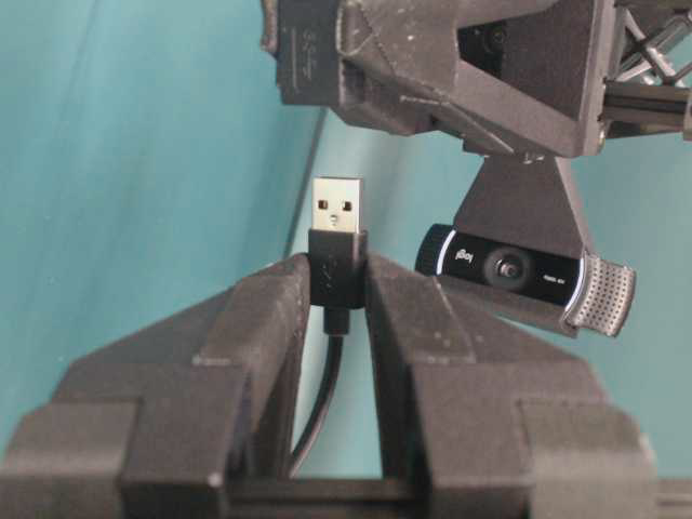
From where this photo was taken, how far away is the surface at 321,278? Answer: 6.3 in
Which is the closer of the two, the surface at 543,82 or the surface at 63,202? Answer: the surface at 543,82
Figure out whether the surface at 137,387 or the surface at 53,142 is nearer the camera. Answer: the surface at 137,387
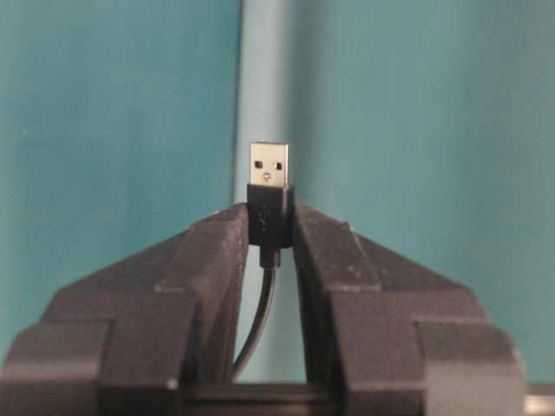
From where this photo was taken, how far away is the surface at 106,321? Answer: 3.0 in
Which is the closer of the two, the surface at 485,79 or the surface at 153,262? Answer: the surface at 153,262
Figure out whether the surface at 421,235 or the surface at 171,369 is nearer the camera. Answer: the surface at 171,369
